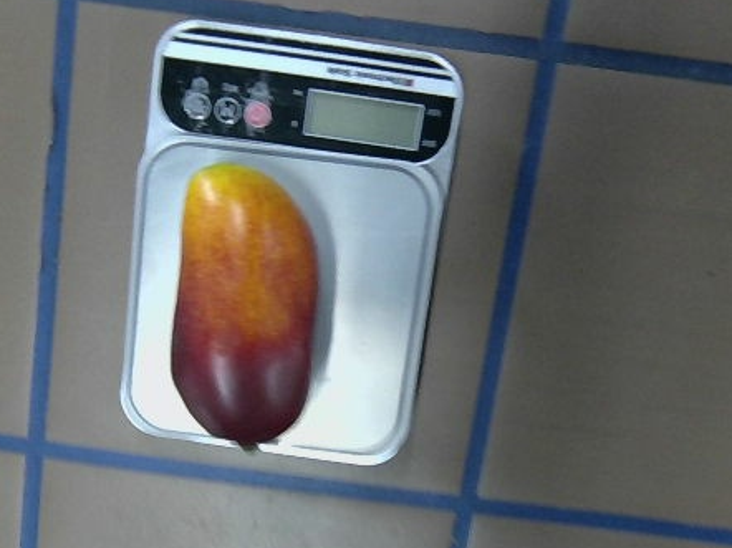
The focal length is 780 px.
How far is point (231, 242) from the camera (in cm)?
33.7
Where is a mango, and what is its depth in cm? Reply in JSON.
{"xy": [244, 323], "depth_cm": 33.9}
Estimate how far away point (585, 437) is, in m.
0.423
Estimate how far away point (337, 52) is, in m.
0.356
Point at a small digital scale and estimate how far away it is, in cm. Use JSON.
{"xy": [350, 121], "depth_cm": 36.0}
